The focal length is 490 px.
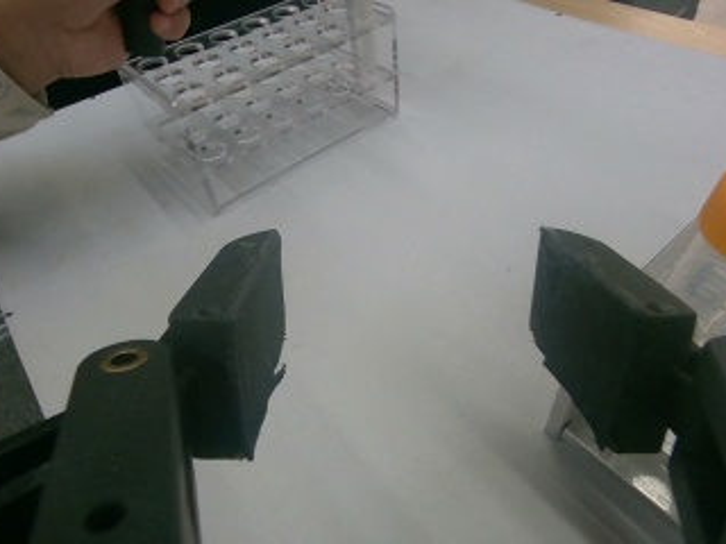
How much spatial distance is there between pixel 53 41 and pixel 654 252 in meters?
0.322

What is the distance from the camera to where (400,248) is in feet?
0.885

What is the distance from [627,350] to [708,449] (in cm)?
1.6

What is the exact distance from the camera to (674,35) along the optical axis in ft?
1.435

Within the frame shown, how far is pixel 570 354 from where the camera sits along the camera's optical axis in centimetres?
9.0

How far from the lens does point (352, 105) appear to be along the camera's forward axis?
0.338 meters

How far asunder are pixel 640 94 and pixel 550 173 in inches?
4.64

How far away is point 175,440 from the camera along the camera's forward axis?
5.7 cm

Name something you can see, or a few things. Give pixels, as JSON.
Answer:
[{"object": "clear rack", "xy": [268, 91]}]

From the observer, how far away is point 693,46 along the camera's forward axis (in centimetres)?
42.1

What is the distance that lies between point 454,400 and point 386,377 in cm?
3.1

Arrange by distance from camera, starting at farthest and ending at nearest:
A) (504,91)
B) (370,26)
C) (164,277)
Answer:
(504,91) → (370,26) → (164,277)

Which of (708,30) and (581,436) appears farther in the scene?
(708,30)

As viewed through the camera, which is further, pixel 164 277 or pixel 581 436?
pixel 164 277

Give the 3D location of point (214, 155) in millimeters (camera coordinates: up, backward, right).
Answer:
(67, -284, -85)

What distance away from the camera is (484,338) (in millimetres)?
226

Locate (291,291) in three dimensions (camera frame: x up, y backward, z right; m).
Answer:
(-0.010, -0.257, -0.037)

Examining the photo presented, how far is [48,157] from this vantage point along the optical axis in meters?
0.367
